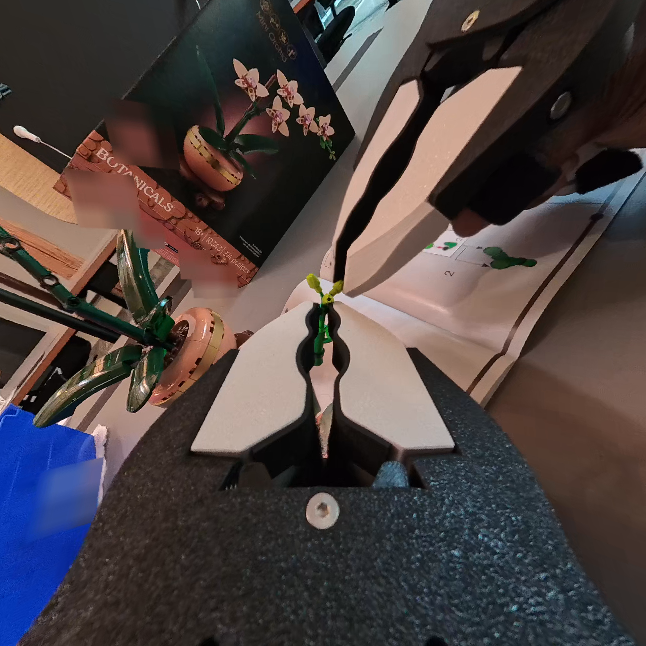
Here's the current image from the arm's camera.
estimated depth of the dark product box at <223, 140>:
0.284 m.
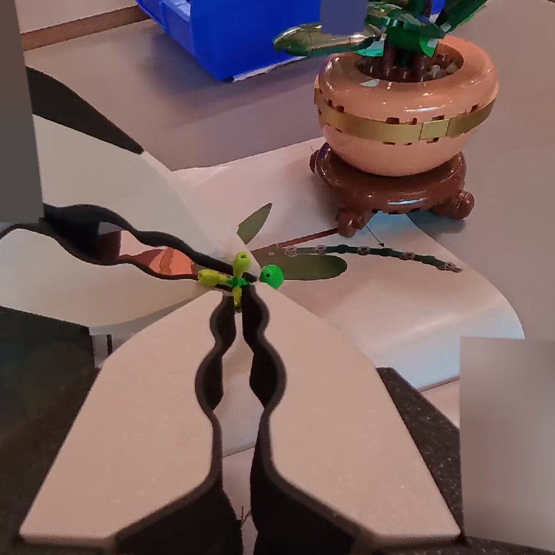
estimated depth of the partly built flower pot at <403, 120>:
0.202 m.
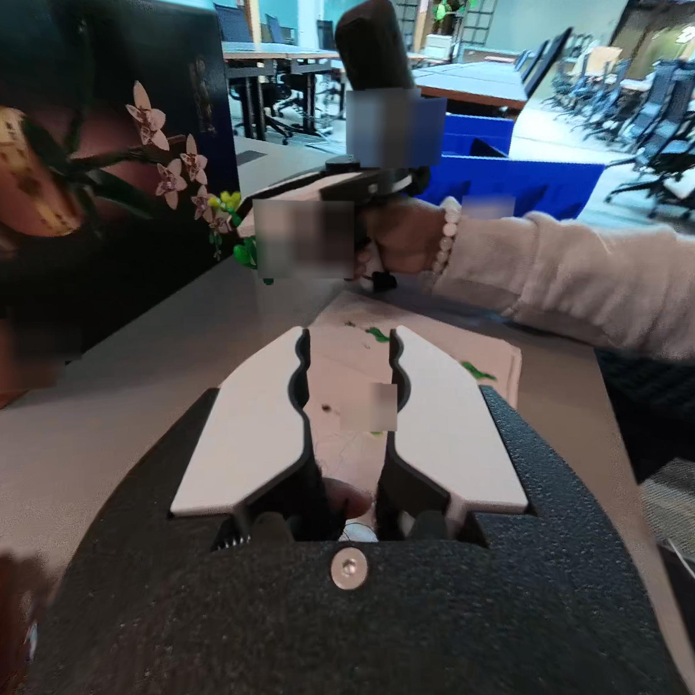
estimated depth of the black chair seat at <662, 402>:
0.298 m.
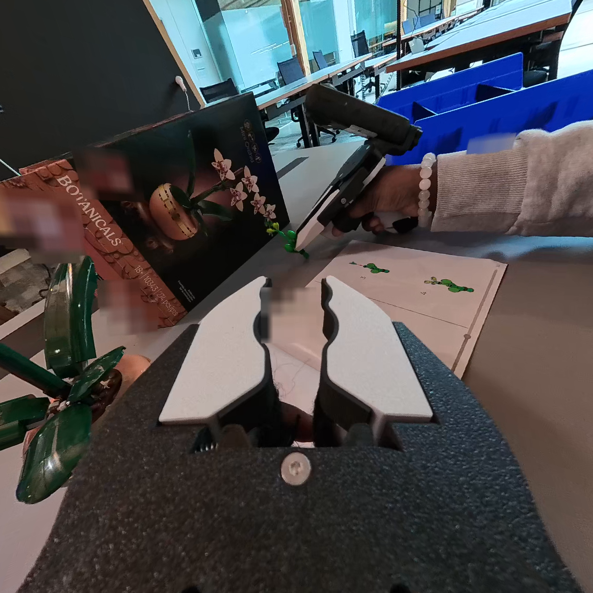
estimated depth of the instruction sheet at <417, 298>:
0.246 m.
